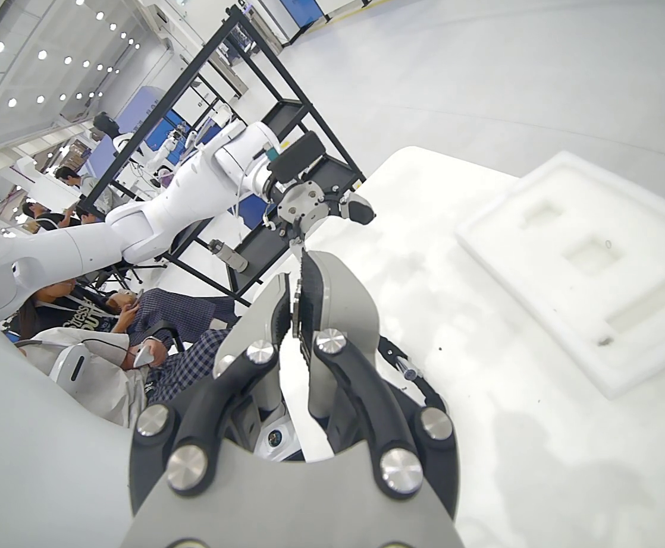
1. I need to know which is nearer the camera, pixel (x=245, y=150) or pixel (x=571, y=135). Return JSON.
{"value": "pixel (x=245, y=150)"}
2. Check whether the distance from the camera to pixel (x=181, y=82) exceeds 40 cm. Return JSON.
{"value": true}
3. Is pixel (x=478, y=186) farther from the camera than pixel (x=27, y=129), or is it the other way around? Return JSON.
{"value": "pixel (x=27, y=129)"}
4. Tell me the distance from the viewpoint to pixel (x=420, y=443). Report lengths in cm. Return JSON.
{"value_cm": 7.0}
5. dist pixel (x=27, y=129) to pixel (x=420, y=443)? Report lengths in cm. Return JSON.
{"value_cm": 762.7}
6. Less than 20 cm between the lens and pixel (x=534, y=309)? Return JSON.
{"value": false}
